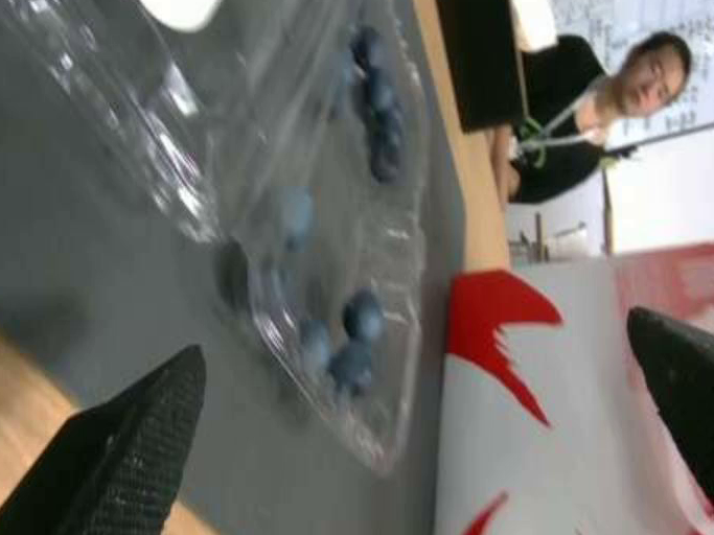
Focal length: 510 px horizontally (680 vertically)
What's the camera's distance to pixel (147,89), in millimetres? ~153 mm
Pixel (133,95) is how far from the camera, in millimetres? ~147 mm
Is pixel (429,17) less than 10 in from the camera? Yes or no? No
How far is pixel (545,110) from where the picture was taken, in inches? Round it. ~77 in
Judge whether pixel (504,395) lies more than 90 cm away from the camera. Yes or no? No
